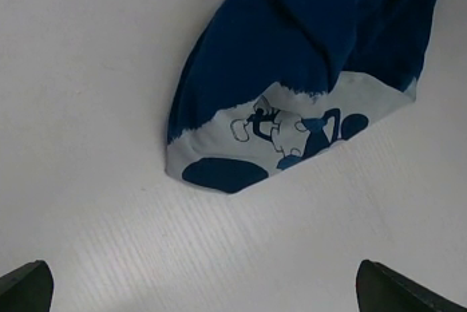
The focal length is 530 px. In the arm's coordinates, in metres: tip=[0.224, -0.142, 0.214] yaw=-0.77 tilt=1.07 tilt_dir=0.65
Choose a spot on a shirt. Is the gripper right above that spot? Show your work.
Shirt: at (299, 31)
Where the gripper would land: (122, 289)
Error right in the picture ≈ 0.099 m
Error up in the picture ≈ 0.161 m
Picture right, in the arm's axes = (cos(yaw), sin(yaw)) = (cos(-0.77), sin(-0.77)) = (0.718, -0.696)
Picture up, in the arm's axes = (-sin(yaw), cos(yaw)) = (0.696, 0.718)
Move = error right × picture right + error up × picture up = 0.099 × (0.718, -0.696) + 0.161 × (0.696, 0.718) = (0.183, 0.047) m
Goal = tip + move = (0.224, -0.142) + (0.183, 0.047) = (0.407, -0.095) m
Length of the move = √(0.183² + 0.047²) = 0.189 m
Lined up (within 0.02 m)? 0.189 ≥ 0.02, so no
